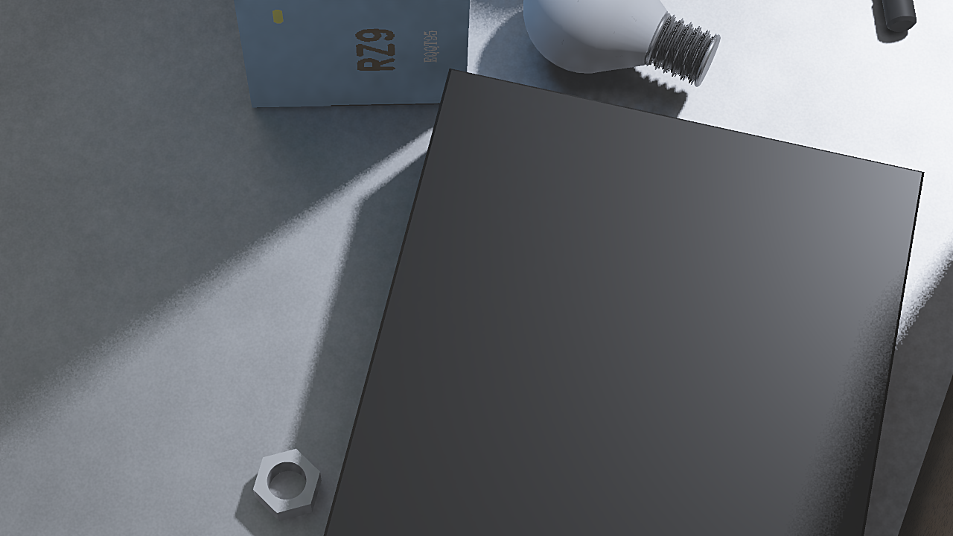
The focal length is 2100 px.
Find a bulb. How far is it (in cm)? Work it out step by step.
Location: (618, 36)
Edge pixels: (525, 25), (717, 48)
Size in pixels = √((717 - 525)² + (48 - 25)²) = 193 px
True size ≈ 5.5 cm
Depth = focal length · true size / size in pixels = 2100 · 5.5 / 193 = 59.8 cm
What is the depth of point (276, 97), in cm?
60.8
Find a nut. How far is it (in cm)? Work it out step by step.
Location: (281, 465)
Edge pixels: (254, 493), (320, 476)
Size in pixels = √((320 - 254)² + (493 - 476)²) = 68 px
True size ≈ 1.8 cm
Depth = focal length · true size / size in pixels = 2100 · 1.8 / 68 = 55.6 cm
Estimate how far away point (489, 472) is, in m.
0.529
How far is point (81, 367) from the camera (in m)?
0.583
